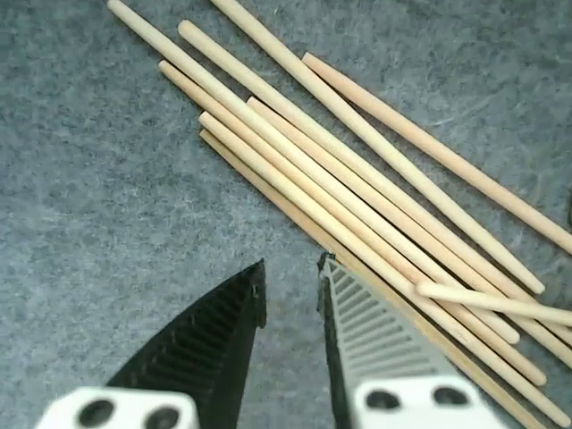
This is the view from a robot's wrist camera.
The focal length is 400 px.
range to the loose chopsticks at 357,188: 14.7 cm.
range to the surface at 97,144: 14.8 cm.
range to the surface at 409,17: 14.0 cm.
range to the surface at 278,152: 14.5 cm.
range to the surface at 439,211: 15.2 cm.
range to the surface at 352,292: 10.9 cm.
